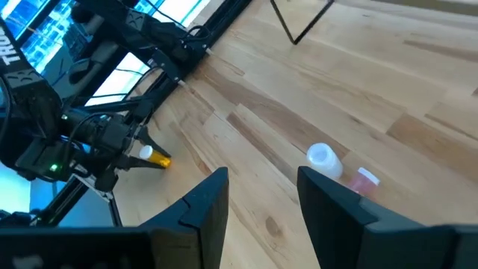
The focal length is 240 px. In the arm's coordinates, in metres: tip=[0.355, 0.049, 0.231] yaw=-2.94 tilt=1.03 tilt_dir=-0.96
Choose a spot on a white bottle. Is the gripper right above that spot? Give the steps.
White bottle: pixel (323, 158)
Going straight down, the gripper lands at: (365, 241)
Offset right in the image ≈ -0.016 m
Offset up in the image ≈ 0.086 m
Image right, in the arm's axes = (cos(yaw), sin(yaw)) = (cos(-2.94), sin(-2.94)) = (-0.980, -0.200)
Image up, in the arm's axes = (-sin(yaw), cos(yaw)) = (0.200, -0.980)
Move = offset right · image right + offset up · image up = -0.016 · (-0.980, -0.200) + 0.086 · (0.200, -0.980) = (0.033, -0.081) m
New position = tip + move = (0.355, 0.049) + (0.033, -0.081) = (0.388, -0.032) m
Distance to move = √(0.033² + (-0.081)²) = 0.087 m
Lined up (within 0.02 m)? 0.087 ≥ 0.02, so no
